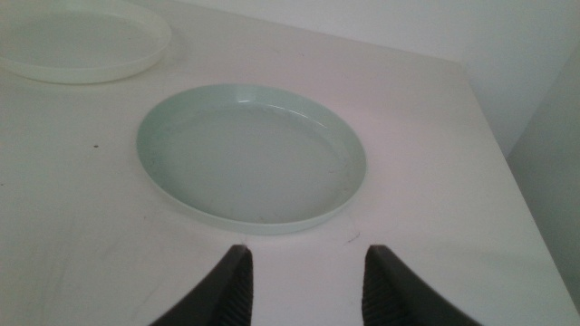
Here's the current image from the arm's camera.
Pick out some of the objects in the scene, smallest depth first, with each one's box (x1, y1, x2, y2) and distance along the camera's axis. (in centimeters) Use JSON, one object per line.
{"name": "white plate", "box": [137, 84, 366, 235], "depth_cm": 34.7}
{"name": "white plate", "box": [0, 0, 171, 83], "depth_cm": 43.6}

